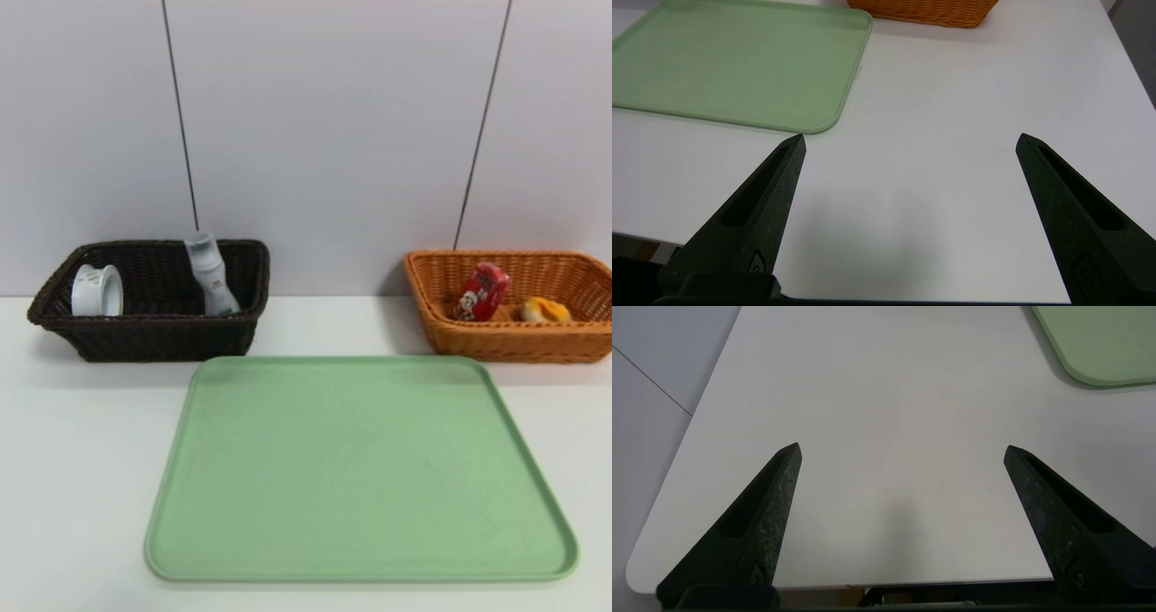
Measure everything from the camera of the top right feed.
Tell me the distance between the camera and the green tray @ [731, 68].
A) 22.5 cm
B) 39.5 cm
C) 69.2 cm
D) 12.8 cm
B
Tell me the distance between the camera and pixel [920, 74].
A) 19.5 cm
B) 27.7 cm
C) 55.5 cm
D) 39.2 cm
D
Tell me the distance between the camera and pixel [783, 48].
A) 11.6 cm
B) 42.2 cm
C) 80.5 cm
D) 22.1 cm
B
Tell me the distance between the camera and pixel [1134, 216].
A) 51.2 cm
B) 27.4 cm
B
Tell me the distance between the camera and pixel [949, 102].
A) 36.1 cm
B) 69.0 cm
A
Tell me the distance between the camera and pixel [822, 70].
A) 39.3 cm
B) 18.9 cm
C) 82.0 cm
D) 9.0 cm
A
